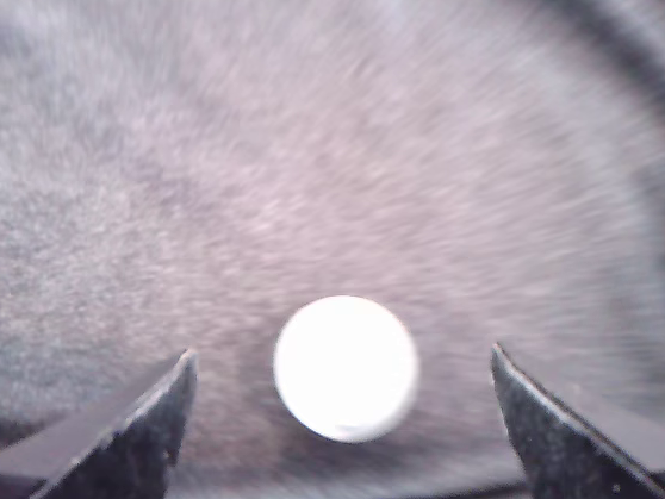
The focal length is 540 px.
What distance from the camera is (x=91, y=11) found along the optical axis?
201mm

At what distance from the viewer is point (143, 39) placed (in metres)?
0.203

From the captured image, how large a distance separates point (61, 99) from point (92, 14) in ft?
0.119

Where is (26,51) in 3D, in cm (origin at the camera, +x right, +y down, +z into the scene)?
(-11.2, -7.3, 19.4)

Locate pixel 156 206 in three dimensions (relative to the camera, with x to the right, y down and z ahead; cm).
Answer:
(-6.3, -1.5, 19.1)

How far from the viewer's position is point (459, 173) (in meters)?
0.214

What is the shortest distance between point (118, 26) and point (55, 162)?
58 millimetres

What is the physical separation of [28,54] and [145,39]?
42 millimetres

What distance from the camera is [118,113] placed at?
0.641 feet

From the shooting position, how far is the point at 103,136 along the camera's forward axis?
0.633 feet

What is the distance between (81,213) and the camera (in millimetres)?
186

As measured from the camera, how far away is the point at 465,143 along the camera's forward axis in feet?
0.711

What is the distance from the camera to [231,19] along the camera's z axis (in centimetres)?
21.1

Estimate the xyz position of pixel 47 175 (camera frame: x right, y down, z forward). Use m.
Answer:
(-0.100, -0.026, 0.187)

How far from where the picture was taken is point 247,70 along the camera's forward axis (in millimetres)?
208
